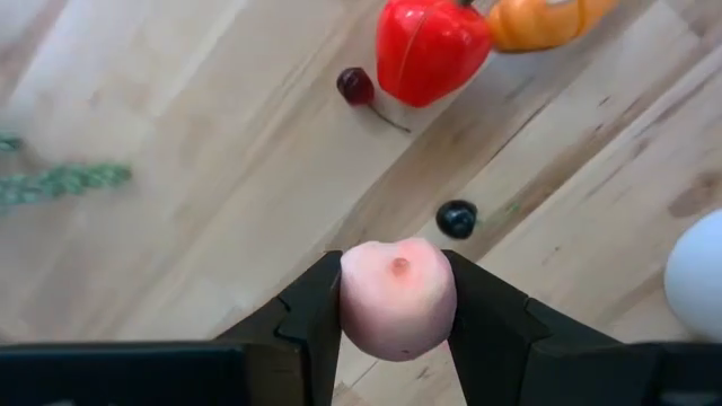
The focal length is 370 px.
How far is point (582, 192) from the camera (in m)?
0.231
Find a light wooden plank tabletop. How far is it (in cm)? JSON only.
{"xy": [169, 248], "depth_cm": 26.1}
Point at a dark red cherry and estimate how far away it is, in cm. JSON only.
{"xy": [355, 84], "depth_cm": 21.3}
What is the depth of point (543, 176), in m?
0.231
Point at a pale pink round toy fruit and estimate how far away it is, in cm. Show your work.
Position in the image: (397, 298)
Edge pixels: (398, 241), (398, 361)
Apparent size = 361 - 241 = 120 px
True size ≈ 3.0 cm
Distance from the camera = focal length × true size / apparent size = 370 × 3.0 / 120 = 9.2 cm
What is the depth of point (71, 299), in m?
0.278
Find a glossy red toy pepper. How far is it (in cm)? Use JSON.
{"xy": [429, 47], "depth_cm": 17.8}
